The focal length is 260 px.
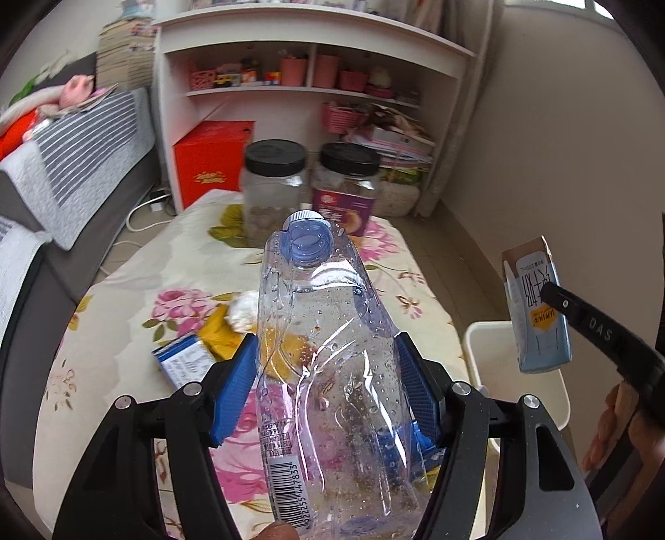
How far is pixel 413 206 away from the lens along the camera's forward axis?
0.992m

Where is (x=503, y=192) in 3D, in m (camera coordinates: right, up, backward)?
(0.600, 0.280, -0.686)

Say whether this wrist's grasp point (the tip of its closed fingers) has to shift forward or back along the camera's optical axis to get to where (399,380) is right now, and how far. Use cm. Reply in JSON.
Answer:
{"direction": "back", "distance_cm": 3.2}

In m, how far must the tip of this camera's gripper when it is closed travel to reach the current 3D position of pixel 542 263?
0.203

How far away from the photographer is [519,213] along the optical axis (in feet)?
2.071

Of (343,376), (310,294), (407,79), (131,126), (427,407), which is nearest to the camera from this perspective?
(427,407)

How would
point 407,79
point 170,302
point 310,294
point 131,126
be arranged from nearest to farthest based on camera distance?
point 310,294, point 170,302, point 131,126, point 407,79

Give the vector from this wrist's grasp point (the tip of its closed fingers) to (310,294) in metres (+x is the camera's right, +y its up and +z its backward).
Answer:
(-0.008, 0.024, 0.000)

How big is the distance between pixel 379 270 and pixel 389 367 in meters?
0.323

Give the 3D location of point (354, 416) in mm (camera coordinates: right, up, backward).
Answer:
(10, -54, -87)

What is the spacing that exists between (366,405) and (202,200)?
0.554 m

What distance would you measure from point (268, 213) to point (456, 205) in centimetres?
87.2

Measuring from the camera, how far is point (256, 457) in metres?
0.209

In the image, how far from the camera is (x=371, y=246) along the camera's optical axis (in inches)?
17.98

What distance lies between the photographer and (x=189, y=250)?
15.70 inches

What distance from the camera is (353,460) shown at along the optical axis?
0.240 ft

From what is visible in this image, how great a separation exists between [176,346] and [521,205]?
0.920 m

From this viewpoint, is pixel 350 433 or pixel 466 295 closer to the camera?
pixel 350 433

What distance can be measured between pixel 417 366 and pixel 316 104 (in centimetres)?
123.7

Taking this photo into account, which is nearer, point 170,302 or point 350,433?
point 350,433

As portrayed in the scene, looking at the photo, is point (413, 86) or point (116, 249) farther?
point (413, 86)

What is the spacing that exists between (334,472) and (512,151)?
0.946 meters

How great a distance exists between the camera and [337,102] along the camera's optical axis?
98.8cm

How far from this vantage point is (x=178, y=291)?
1.130 feet

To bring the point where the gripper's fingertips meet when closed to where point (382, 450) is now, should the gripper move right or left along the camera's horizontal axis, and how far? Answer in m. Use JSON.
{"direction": "right", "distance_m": 0.021}

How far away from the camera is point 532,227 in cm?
58.6

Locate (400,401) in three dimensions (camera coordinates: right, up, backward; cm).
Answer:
(3.0, -5.2, -9.2)
